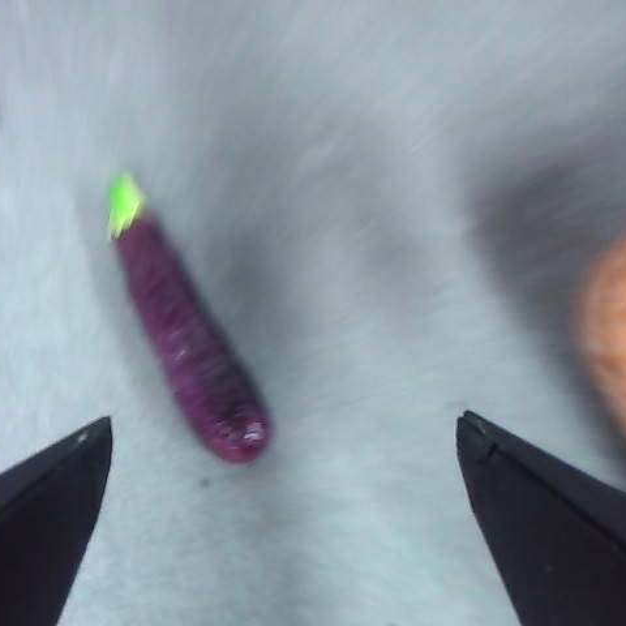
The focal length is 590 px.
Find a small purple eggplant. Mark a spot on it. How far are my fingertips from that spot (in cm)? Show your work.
Where the fingertips would meet: at (286, 433), depth: about 13.3 cm
Small purple eggplant: at (191, 346), depth: about 30.5 cm
Ahead = object depth - fingertip depth = 30.5 - 13.3 = 17.2 cm
Right of the fingertips: about -4.9 cm
Down from the fingertips: about -1.0 cm
Total distance = sqrt(ahead^2 + right^2 + down^2) = sqrt(17.2^2 + (-4.9)^2 + (-1.0)^2) = 17.9 cm
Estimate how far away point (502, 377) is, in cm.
33.3
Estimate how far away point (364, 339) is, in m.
0.339
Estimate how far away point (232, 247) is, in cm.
35.1
